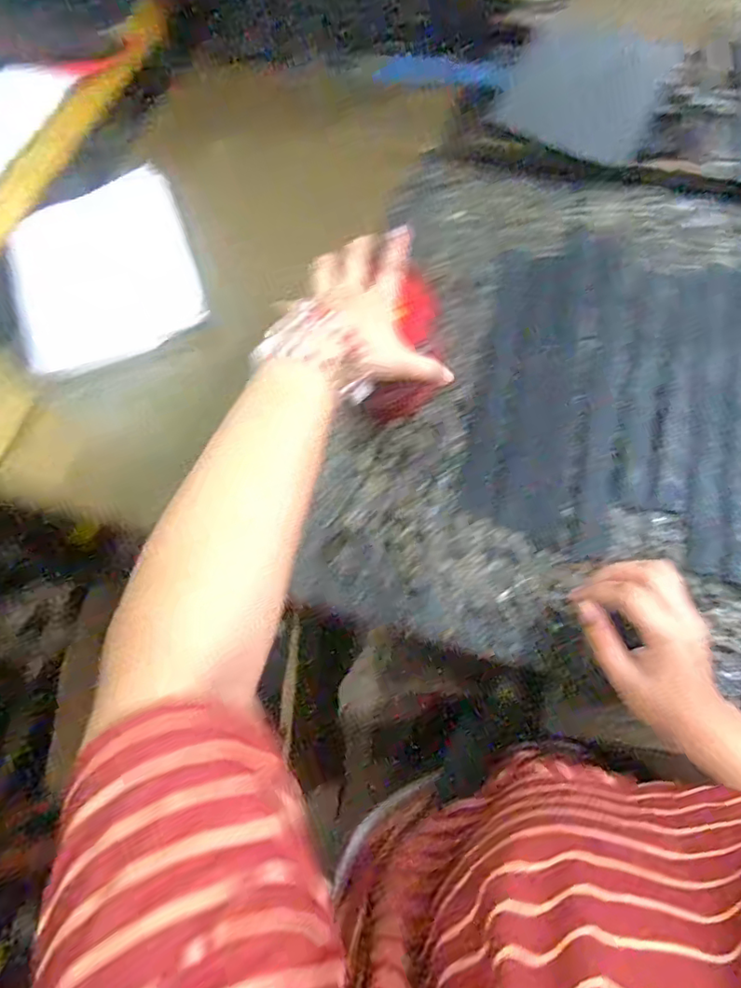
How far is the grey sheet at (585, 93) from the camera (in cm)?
60.2
